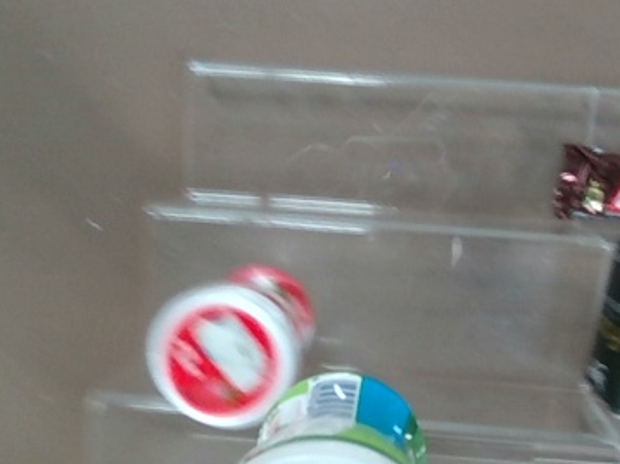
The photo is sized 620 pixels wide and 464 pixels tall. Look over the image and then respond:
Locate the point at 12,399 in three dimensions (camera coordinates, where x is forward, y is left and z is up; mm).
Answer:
(453, 198, -113)

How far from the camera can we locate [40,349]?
44.8cm

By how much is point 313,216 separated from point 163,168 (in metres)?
0.099

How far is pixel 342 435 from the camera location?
0.456 feet

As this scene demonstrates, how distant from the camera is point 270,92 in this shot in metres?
0.414

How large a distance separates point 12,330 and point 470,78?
1.093ft

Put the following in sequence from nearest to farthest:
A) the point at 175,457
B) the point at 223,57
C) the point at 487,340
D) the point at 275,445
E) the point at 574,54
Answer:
the point at 275,445, the point at 175,457, the point at 487,340, the point at 574,54, the point at 223,57

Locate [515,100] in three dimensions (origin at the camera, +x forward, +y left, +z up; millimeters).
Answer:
(394, -123, 78)

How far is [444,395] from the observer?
36.1 cm

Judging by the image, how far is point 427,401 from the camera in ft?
1.189

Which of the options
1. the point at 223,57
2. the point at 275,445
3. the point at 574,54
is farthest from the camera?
the point at 223,57

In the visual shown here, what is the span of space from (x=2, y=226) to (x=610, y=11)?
396mm

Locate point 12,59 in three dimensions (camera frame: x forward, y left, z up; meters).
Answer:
(0.434, 0.181, 0.105)

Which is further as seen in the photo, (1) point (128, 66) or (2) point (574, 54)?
(1) point (128, 66)

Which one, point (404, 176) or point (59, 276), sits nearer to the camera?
point (404, 176)

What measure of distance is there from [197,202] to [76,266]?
9.1 cm

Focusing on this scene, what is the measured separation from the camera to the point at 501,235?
13.21 inches

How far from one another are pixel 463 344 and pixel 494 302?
29mm

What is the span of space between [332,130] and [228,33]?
0.084 meters

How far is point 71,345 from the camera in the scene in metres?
0.445

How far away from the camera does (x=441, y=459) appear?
0.923 feet

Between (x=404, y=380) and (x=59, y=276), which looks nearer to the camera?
(x=404, y=380)

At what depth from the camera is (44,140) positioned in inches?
17.14
